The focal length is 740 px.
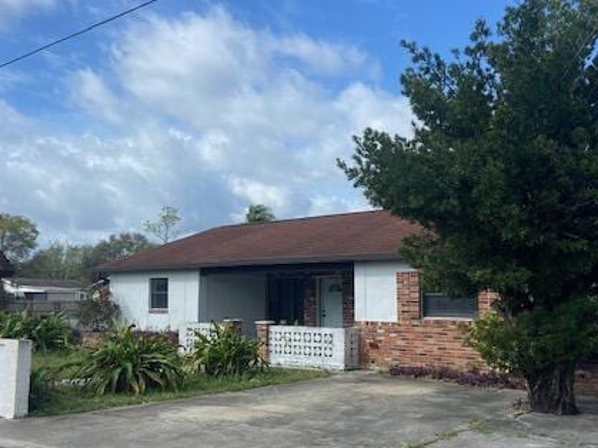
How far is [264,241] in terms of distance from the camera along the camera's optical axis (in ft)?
72.5

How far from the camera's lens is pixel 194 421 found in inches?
406

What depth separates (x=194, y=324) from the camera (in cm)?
1929

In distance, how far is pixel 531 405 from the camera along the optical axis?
35.4ft

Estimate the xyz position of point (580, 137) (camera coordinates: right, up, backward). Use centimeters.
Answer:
(349, 107, -935)

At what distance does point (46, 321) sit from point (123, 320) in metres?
2.91

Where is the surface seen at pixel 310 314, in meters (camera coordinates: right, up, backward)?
(0.32, -2.56, -20.81)

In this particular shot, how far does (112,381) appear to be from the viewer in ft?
42.9

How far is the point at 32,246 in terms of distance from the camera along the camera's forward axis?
74734mm

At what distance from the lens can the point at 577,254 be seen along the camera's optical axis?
972 cm

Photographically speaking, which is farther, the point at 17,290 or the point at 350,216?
the point at 17,290

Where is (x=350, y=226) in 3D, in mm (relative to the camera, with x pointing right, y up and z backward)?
(1469, -71, -21316)

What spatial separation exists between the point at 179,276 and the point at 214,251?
1.29m

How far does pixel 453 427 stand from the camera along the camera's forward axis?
9.66 m

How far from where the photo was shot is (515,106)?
952cm

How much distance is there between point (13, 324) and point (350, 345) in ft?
31.9

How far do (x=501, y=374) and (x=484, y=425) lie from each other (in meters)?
4.14

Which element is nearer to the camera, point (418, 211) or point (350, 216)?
point (418, 211)

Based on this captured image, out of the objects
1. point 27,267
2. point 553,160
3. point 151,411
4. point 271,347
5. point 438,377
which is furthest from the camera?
point 27,267

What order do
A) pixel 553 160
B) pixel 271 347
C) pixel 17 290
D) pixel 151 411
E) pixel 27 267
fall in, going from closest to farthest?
pixel 553 160
pixel 151 411
pixel 271 347
pixel 17 290
pixel 27 267

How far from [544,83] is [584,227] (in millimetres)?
1952

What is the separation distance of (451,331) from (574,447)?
681cm

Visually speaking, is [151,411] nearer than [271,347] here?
Yes
